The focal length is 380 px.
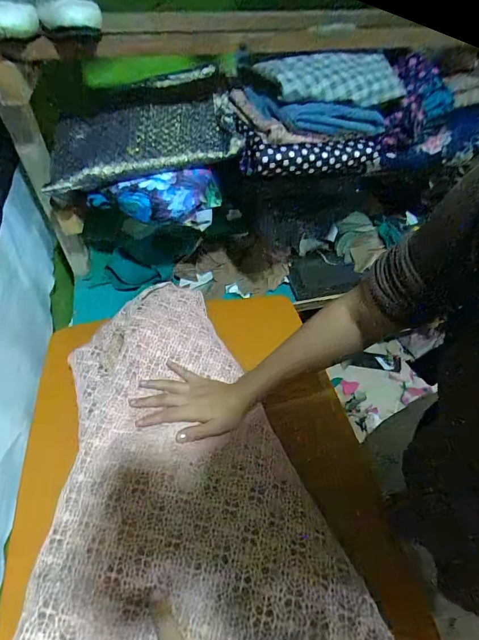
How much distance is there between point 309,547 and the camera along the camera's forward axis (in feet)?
1.338

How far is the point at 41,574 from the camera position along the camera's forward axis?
39.8 centimetres

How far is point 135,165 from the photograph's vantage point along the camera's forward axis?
65.1cm

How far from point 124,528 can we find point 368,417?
3.552 ft

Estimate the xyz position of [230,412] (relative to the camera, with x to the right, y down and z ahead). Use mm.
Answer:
(-13, 123, 510)

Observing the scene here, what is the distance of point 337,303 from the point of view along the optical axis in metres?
0.463

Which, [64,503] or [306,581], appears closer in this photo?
[306,581]

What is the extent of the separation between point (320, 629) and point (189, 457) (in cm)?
21.4

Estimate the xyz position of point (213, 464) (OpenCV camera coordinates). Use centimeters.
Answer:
(-3.1, 17.5, 46.2)

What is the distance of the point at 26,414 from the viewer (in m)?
0.633

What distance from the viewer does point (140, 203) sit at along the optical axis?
66.7 cm

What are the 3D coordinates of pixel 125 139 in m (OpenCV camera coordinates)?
(-0.208, -0.327, 0.693)

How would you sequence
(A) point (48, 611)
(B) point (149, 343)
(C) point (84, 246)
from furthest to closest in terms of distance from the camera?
(C) point (84, 246)
(B) point (149, 343)
(A) point (48, 611)

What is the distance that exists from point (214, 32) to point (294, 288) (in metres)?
0.519

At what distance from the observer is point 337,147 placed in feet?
2.209

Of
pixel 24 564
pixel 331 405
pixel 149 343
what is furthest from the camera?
pixel 24 564

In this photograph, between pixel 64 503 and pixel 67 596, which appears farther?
pixel 64 503

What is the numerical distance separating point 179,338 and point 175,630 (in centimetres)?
35.3

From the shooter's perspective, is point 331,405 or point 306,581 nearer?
point 306,581

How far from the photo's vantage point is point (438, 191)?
3.409 ft

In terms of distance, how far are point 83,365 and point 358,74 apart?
24.98 inches

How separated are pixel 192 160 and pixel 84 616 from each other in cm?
64.1

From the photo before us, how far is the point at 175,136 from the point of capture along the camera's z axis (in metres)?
0.674
